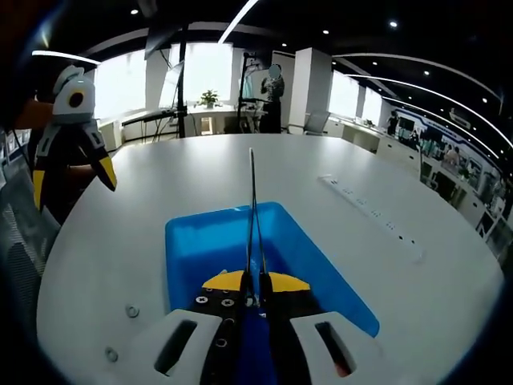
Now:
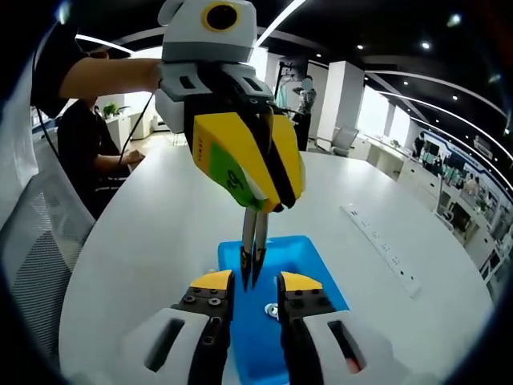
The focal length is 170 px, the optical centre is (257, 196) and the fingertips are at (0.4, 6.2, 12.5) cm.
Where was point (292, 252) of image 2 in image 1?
[264, 221]
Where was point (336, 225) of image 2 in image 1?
[314, 194]
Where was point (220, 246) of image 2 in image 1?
[170, 222]
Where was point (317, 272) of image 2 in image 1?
[296, 241]
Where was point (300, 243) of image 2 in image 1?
[271, 211]
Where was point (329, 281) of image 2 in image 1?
[312, 250]
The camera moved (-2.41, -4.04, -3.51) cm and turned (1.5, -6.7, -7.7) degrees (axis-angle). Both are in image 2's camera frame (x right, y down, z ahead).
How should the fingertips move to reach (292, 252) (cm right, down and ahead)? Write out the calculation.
Match in image 1: (264, 221)
Lens distortion: too large to triangulate
Estimated depth ≈ 22.8 cm
Right of the camera ≈ 5.1 cm
Down from the camera ≈ 7.9 cm
Offset = (right, down, depth) − fingertips = (5.1, 7.9, 22.8) − (0.4, 6.2, 12.5) = (4.7, 1.7, 10.3) cm
Between the fingers? no
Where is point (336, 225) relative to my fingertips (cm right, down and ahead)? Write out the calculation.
Match in image 1: (314, 194)
Lens distortion: too large to triangulate
Estimated depth ≈ 33.4 cm
Right of the camera ≈ 17.0 cm
Down from the camera ≈ 6.3 cm
Offset = (right, down, depth) − fingertips = (17.0, 6.3, 33.4) − (0.4, 6.2, 12.5) = (16.6, 0.1, 20.9) cm
Between the fingers? no
